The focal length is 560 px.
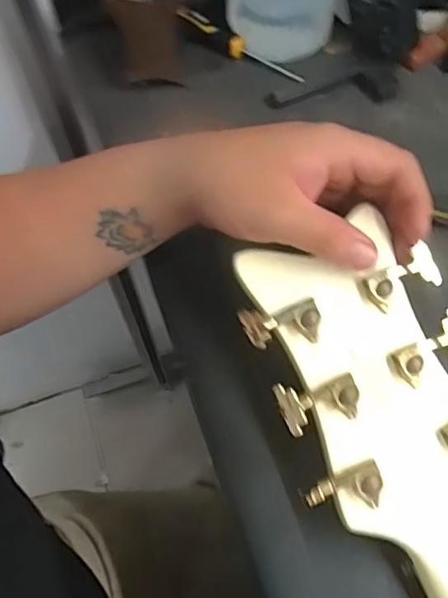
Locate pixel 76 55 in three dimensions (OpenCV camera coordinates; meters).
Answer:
(-0.126, -0.216, 0.507)

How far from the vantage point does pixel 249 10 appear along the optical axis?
0.510 meters

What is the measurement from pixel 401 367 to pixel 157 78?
32.4 centimetres

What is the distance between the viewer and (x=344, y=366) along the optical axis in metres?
0.306

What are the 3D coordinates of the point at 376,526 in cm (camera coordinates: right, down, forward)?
(8.1, 11.9, 29.1)

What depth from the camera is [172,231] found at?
36.6cm

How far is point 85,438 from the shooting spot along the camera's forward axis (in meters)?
1.151

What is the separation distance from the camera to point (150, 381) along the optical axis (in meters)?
1.134

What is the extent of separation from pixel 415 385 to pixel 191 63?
1.120 ft

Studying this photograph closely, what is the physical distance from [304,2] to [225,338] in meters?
0.318

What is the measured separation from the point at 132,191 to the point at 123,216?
0.019 m

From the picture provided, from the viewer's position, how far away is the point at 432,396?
303 millimetres

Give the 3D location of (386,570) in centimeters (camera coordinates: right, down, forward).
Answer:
(9.5, 15.5, 31.7)

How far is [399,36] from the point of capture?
0.461 metres

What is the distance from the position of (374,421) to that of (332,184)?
0.136m

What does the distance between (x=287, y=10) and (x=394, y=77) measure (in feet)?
0.386

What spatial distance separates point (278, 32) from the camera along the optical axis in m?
0.521

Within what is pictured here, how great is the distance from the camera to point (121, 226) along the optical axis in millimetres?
352
